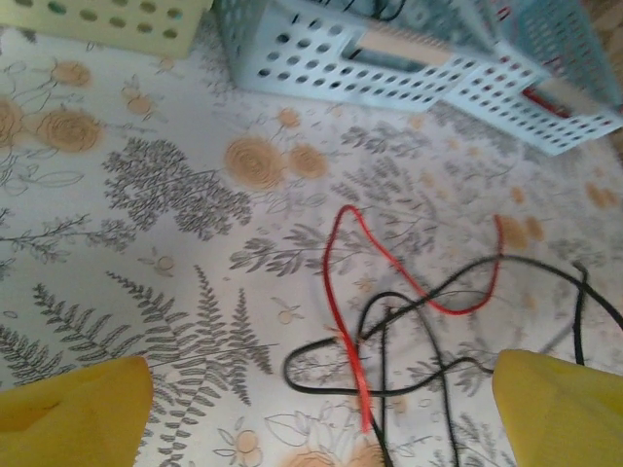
> Starting from the middle of the photo, should the arm slide left or right to touch the yellow basket at (150, 26)?
[A] right
[B] left
B
> Hooking the yellow basket at (150, 26) and towing it rightward across the picture would take it which way, toward the centre or away from the centre?
[A] away from the centre
[B] toward the centre
B
